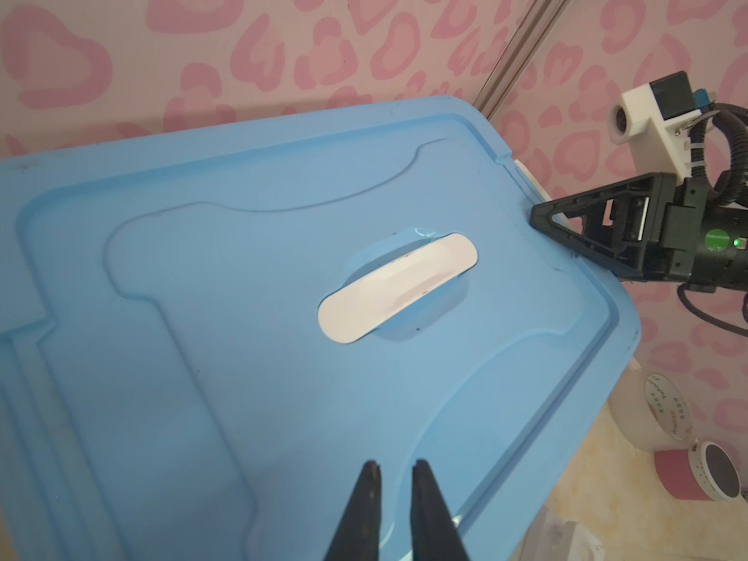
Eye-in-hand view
Identify whether the blue lid seen at 221,283 is left or right of the gripper in the image. -> Left.
Along the gripper's own up/down axis, how far is the blue lid seen at 221,283 from the gripper's pointing line? In centimetres, please. Roughly is fine. -> Up by 3 centimetres.
How far must I push the gripper forward so the fingertips line up with the blue lid seen at 221,283? In centimetres, please. Roughly is fine. -> 7 centimetres.
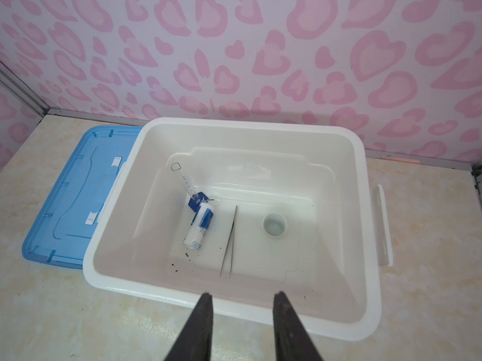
Identify whether the white blue-labelled bottle is left or right of the gripper in the image. -> Left.
How far must I push the gripper forward so the fingertips line up with the metal tweezers? In centimetres, please. Roughly is fine. -> 27 centimetres.
